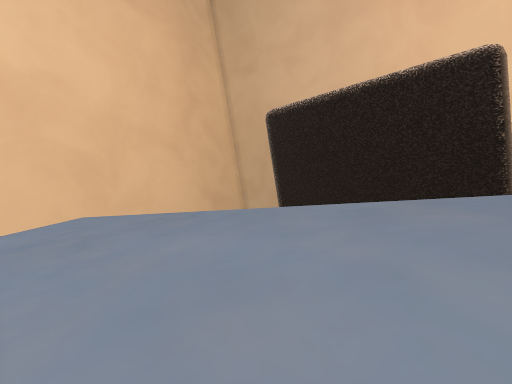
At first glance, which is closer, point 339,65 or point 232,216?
point 232,216

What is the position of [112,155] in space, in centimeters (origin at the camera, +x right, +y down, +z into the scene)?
(-92.6, -23.6, 165.9)

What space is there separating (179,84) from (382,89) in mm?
1974

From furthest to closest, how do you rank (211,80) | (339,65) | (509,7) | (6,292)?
(211,80)
(339,65)
(509,7)
(6,292)

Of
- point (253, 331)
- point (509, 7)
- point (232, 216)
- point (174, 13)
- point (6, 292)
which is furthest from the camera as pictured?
point (174, 13)

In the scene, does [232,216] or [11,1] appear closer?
[232,216]

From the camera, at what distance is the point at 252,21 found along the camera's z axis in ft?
7.771

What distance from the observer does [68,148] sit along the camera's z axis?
1458mm

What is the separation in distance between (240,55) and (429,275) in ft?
9.103

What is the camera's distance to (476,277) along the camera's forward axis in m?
0.078

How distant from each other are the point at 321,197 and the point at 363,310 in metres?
0.626

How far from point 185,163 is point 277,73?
1156 millimetres

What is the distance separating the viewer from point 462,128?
501 millimetres

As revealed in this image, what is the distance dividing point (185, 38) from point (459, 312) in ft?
8.817

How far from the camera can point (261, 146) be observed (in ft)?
8.346

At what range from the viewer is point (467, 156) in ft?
1.654

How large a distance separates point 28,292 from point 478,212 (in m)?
0.237

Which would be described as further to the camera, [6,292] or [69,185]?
[69,185]

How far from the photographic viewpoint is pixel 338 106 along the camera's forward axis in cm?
61.8

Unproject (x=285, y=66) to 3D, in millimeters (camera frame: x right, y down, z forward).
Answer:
(261, -1109, 2272)

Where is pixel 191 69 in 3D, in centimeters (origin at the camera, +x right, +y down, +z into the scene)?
(-57.6, -109.5, 229.8)

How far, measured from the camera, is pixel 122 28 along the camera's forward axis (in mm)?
1785

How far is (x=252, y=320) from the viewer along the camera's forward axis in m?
0.075
